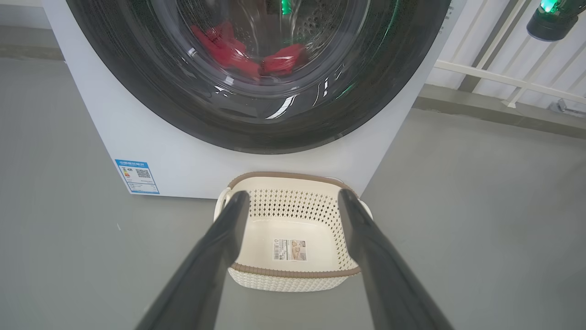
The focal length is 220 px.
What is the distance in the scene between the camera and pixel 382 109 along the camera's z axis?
0.354 meters

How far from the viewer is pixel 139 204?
1.613 feet

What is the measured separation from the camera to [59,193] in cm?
45.7

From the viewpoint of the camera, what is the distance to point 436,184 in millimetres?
824

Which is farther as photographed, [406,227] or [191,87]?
[406,227]

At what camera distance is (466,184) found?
34.24 inches

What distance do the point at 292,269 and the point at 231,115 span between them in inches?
13.19

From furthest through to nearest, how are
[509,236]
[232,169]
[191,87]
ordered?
[509,236] → [232,169] → [191,87]

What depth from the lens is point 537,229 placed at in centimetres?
77.0

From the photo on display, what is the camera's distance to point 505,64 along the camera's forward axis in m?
1.192

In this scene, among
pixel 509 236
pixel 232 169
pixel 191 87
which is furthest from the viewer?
pixel 509 236

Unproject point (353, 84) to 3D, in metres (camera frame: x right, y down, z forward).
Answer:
(0.098, -0.149, 0.362)

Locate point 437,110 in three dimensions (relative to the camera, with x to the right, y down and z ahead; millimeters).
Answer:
(847, -383, 1287)

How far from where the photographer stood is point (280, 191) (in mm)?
513

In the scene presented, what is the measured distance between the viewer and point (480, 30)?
1.109m

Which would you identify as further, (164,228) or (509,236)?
(509,236)

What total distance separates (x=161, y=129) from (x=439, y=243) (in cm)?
75.7

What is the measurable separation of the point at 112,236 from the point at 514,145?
1833 millimetres

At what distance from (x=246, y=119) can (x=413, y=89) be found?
11.15 inches

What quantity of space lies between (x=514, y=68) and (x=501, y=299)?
4.421 ft

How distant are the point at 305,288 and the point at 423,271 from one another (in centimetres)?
34.5

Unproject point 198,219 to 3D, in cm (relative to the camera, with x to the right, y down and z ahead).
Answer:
(-21.8, 10.1, 50.3)
